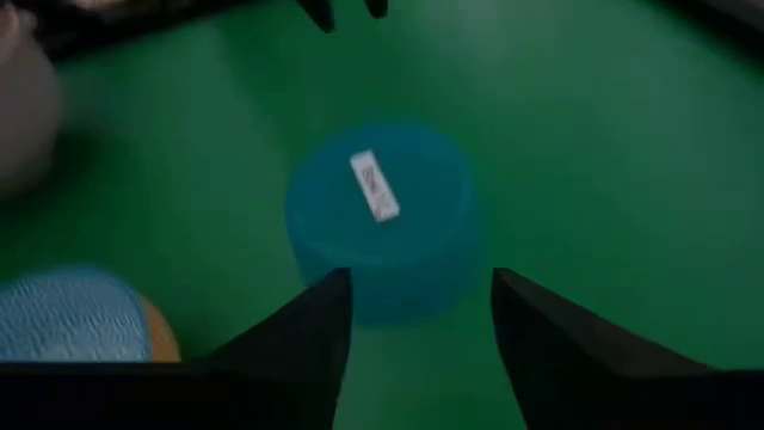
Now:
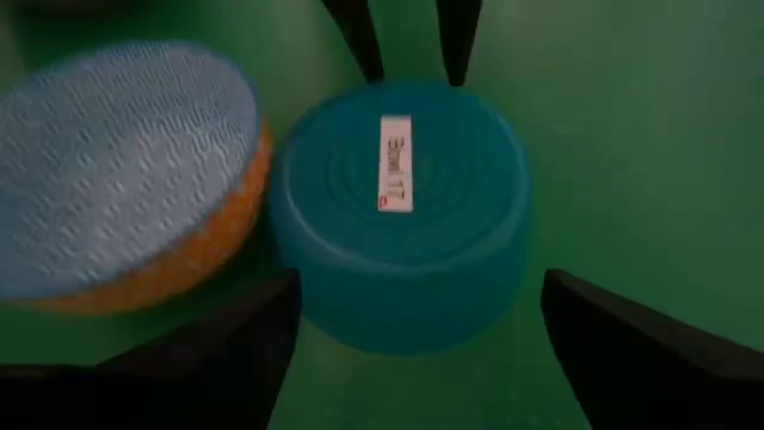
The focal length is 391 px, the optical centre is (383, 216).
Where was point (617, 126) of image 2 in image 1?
hidden
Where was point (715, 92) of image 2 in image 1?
[615, 238]
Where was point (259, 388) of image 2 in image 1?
on the gripper
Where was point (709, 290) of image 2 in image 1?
out of view
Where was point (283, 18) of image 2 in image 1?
[189, 190]
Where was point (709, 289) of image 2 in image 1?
out of view
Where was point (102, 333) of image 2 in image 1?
out of view
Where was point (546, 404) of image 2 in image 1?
out of view
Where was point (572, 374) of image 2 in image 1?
on the gripper
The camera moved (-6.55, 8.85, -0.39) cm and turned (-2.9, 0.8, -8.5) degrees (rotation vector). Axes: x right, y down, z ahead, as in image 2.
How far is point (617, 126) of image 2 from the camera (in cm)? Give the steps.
In image 1: hidden, so can't triangulate
Depth by eye ≈ 20.5 cm
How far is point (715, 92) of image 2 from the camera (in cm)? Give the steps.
In image 1: (615, 238)
Lens distortion: small
With the camera's turn undone = (615, 238) rotated by (2.9, -0.8, 8.5) degrees = (603, 251)
Parallax in y = 251 − 92 = 159 px
Pixels from centre = 251 − 216 = 35 px
Depth = (focal length × move down − pixels from centre × move ahead) ÷ parallax = (391 × 8.85 − 35 × (-0.39)) ÷ 159 = (3460.35 − (-13.65)) ÷ 159 = 3474 ÷ 159 = 21.8 cm
